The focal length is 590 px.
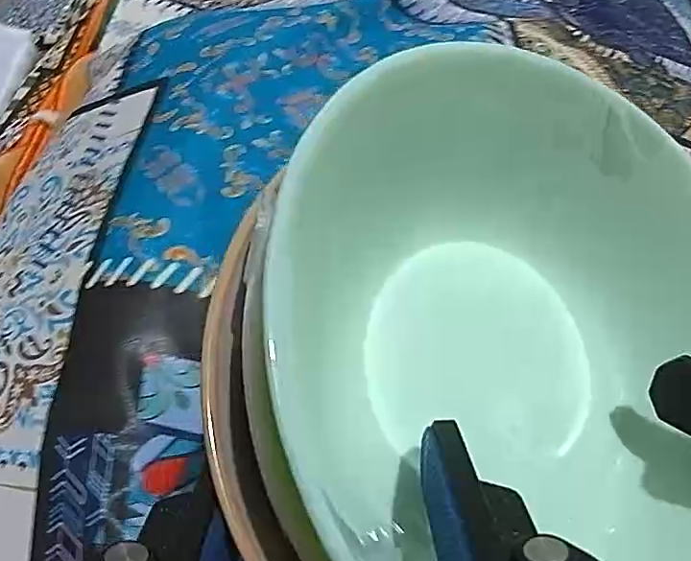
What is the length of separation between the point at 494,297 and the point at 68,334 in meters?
0.164

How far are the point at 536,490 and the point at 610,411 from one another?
0.113 feet

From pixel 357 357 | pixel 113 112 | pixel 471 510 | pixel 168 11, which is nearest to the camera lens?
pixel 471 510

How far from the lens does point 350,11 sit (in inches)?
13.99

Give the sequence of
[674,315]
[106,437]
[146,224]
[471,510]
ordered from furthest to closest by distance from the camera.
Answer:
[146,224] > [106,437] > [674,315] > [471,510]

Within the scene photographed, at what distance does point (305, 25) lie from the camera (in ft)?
1.079

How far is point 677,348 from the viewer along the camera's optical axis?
14.9 centimetres

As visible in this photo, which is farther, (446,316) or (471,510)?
(446,316)

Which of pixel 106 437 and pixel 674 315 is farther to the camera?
pixel 106 437

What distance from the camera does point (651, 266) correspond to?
15.2cm

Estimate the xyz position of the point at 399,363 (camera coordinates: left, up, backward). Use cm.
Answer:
(-1.2, -1.9, -13.3)

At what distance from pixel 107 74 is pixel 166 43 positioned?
0.139 ft

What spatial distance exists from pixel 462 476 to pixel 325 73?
28.2 cm

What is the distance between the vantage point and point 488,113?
135 millimetres

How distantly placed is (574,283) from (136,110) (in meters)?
0.245

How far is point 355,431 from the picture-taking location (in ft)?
0.397

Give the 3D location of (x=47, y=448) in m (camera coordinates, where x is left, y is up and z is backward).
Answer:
(0.108, -0.060, -0.188)

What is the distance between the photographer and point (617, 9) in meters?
0.525

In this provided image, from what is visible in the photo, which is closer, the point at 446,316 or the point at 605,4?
the point at 446,316

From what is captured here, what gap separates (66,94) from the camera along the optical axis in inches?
15.61

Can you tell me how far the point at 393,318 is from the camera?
5.36 inches

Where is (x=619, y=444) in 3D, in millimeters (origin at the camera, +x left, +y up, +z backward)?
(-76, -45, -146)

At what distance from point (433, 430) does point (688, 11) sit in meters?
0.810
